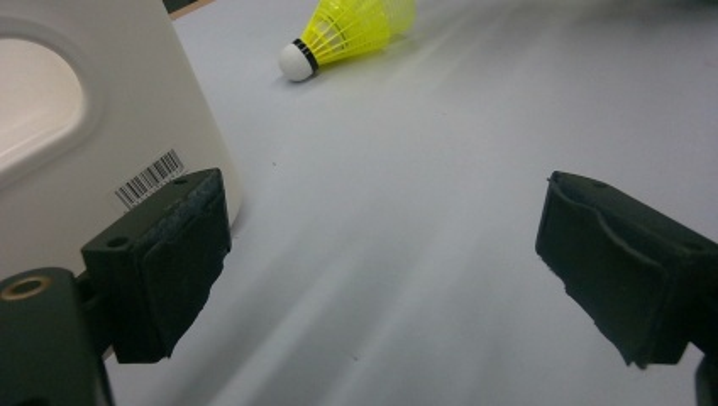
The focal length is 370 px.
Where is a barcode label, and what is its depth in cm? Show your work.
Pixel: (165, 170)
Opposite edges: (120, 200), (180, 159)
Size in pixels = √((180 − 120)² + (200 − 159)²) = 73 px
Physical size ≈ 2.5 cm
Depth = focal length × physical size / size in pixels = 370 × 2.5 / 73 = 12.7 cm
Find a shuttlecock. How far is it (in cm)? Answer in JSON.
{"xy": [353, 26], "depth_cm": 27.0}
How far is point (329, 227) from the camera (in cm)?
18.1
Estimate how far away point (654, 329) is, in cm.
6.5
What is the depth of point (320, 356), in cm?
13.8
